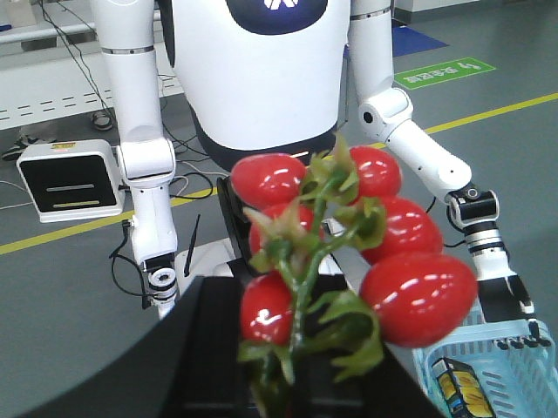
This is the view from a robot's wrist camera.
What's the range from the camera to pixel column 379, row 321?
approx. 9.3 centimeters
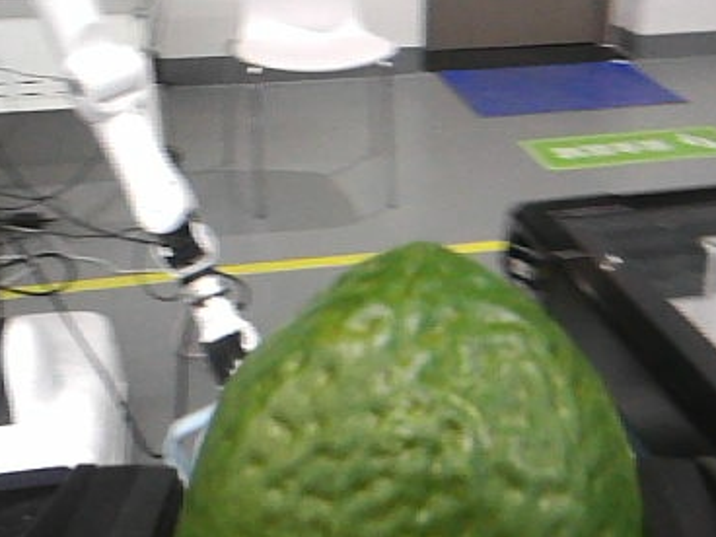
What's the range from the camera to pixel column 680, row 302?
approx. 88.0 centimeters
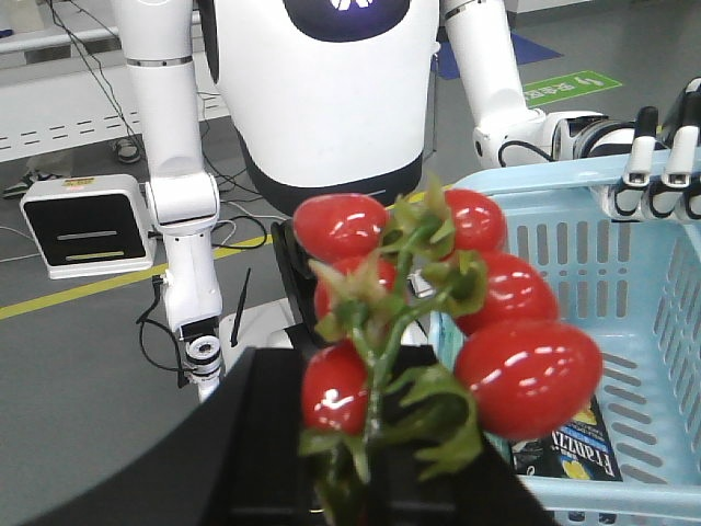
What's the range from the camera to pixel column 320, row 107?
approx. 67.4 centimeters
